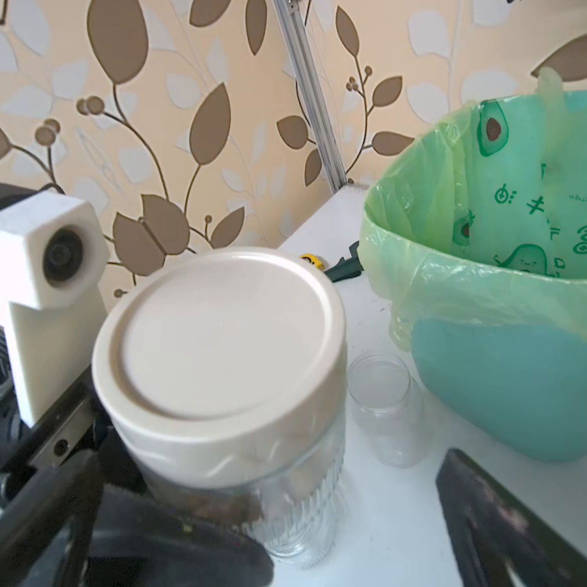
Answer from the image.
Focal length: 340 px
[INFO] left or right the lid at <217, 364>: Left.
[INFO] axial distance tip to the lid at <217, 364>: 2.0 cm.
